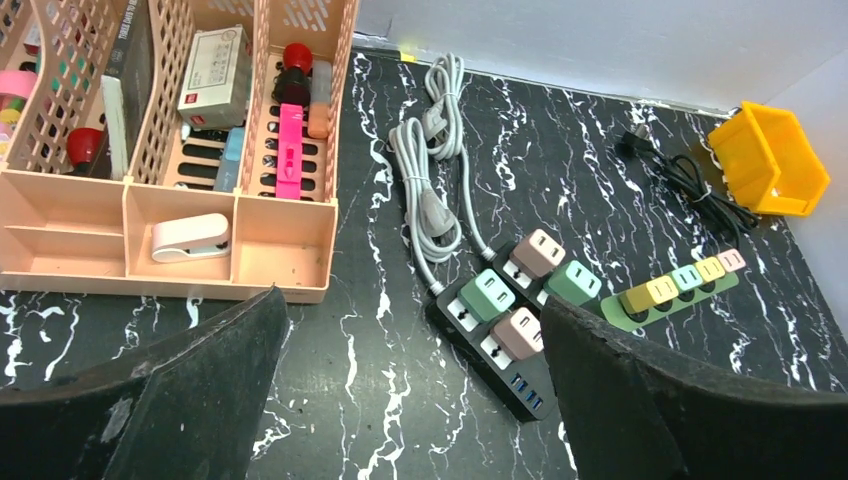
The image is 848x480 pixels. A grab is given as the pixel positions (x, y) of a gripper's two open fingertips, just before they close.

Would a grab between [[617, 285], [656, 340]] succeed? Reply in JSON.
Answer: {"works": false, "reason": "off_balance"}

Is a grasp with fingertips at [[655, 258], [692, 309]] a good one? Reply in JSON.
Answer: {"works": true}

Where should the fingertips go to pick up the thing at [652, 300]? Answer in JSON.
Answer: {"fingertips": [[673, 251], [691, 311]]}

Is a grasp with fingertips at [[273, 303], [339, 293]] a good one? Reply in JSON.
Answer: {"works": true}

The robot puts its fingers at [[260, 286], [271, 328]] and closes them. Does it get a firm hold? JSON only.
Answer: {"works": false, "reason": "misses"}

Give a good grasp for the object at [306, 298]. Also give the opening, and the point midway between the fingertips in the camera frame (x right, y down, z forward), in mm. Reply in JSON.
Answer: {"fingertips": [[304, 277], [310, 320]], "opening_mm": 43, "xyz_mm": [-104, 52, 414]}

